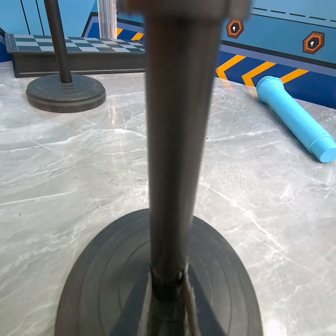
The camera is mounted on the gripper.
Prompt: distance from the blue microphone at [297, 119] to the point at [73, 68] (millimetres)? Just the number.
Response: 421

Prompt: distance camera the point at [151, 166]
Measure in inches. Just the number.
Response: 2.0

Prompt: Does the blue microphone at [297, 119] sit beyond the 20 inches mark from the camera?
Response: no

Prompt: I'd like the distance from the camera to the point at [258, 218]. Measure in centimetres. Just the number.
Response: 17.5

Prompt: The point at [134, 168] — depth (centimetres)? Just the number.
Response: 20.2

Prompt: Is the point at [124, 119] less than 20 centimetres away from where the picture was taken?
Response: no

